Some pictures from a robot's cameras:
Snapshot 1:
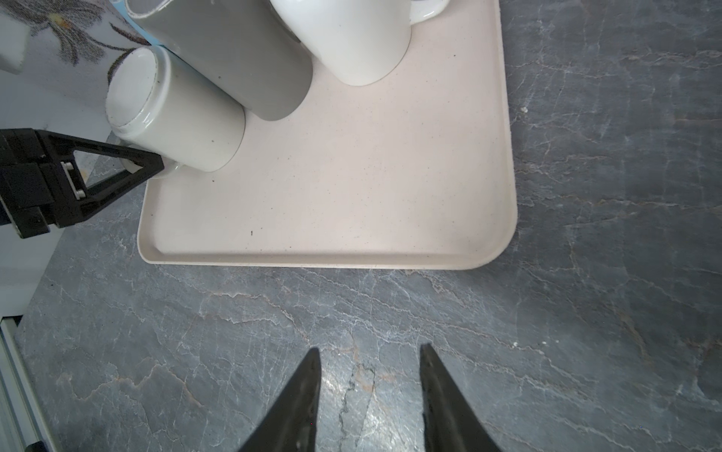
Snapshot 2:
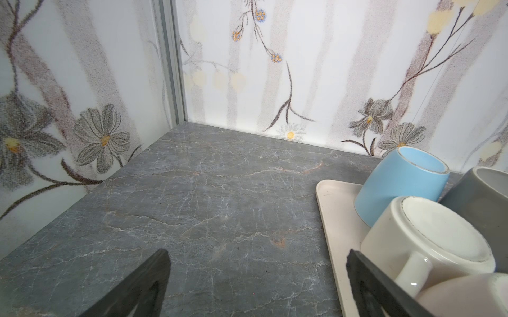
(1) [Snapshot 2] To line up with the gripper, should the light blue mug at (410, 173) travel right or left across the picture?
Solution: Left
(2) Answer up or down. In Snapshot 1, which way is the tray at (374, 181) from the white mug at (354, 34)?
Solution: Down
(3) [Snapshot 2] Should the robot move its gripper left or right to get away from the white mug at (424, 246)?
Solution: Left
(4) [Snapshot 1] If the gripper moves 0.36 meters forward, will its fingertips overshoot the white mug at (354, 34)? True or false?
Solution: True
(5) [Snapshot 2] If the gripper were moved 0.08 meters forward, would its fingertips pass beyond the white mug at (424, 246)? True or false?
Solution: True
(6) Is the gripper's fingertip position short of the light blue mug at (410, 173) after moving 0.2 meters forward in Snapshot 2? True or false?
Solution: False
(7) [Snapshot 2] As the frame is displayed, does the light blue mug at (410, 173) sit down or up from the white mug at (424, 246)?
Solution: Up
